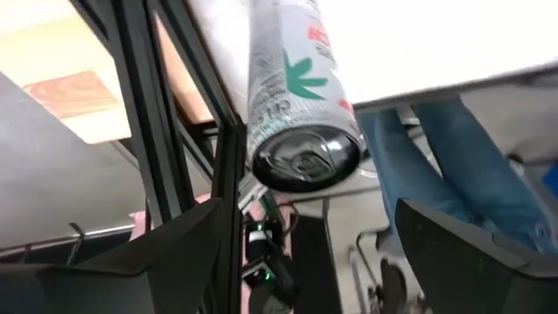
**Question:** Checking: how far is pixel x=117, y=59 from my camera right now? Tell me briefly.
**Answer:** Around 0.158 m.

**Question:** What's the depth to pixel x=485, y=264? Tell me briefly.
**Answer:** About 0.064 m.

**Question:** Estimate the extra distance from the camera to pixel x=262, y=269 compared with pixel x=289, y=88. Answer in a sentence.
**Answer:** My estimate is 0.329 m.

